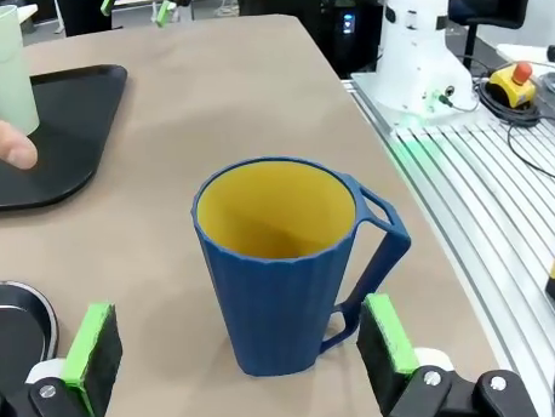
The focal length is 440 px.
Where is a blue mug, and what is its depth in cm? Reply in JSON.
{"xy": [279, 220], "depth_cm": 24.1}
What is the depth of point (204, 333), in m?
0.278
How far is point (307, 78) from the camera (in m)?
0.592
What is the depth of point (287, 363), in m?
0.237
